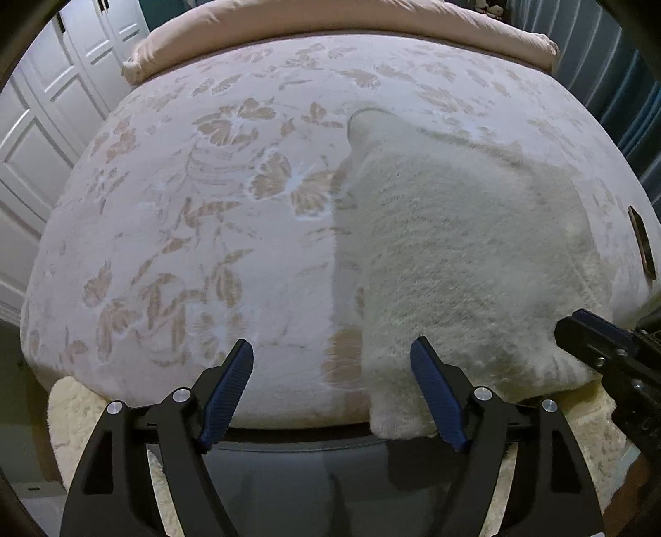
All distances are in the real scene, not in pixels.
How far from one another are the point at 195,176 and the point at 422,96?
14.16 inches

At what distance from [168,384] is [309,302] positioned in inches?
5.81

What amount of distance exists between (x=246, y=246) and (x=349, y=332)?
0.12 m

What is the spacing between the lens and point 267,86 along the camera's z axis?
13.47 inches

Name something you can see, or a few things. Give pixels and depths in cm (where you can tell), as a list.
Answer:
- cream fluffy garment (462, 256)
- pink duvet roll (330, 24)
- pale floral cover (198, 215): 23.8 cm

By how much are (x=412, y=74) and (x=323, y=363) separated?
0.50m

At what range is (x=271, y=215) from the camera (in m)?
0.23

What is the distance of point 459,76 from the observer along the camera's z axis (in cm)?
36.9

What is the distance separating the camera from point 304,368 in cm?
18.2

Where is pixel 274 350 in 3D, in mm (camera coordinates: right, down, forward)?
(-44, 57, 187)

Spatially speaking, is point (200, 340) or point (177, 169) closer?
point (200, 340)

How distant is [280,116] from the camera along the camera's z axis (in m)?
0.30

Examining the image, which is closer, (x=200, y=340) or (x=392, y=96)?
(x=200, y=340)

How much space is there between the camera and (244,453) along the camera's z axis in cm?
16.1

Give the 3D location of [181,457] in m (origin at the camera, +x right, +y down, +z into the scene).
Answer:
(-0.039, 0.046, 0.044)

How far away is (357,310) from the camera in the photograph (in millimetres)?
197

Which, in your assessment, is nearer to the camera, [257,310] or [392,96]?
[257,310]

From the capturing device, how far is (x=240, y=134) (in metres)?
0.29
